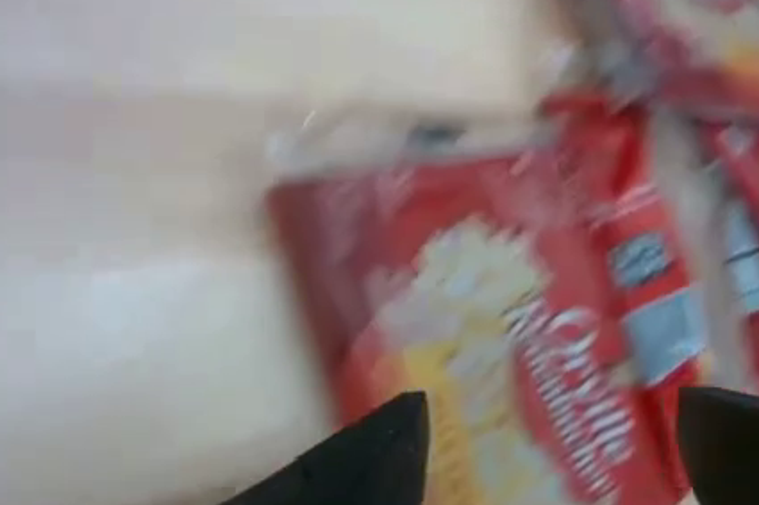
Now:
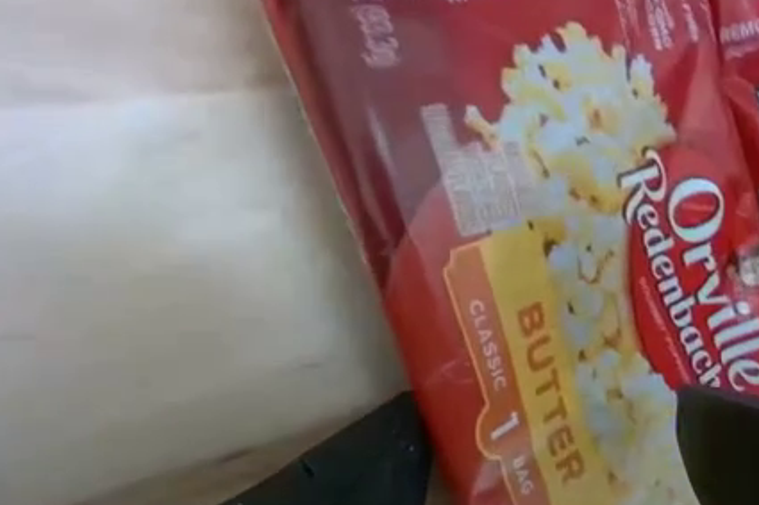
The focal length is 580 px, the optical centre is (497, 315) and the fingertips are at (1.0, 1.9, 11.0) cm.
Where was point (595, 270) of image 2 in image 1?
[485, 374]
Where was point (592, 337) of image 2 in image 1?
[484, 419]
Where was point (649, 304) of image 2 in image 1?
[531, 398]
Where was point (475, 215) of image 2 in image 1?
[397, 338]
